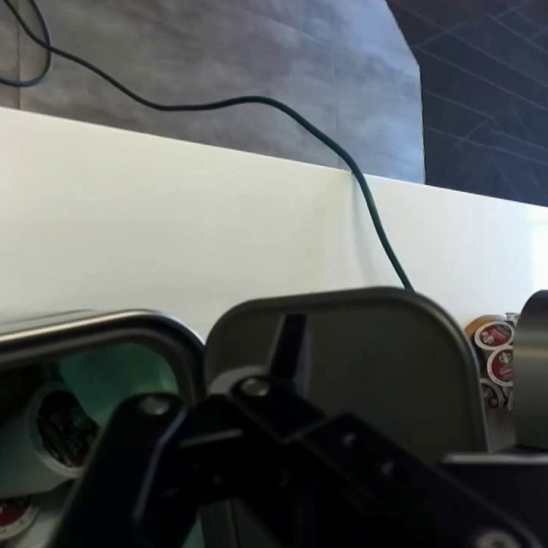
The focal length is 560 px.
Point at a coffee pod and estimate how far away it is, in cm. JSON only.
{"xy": [27, 459], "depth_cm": 26.3}
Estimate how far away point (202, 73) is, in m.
1.463
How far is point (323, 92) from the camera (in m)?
1.768
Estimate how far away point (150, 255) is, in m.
0.438
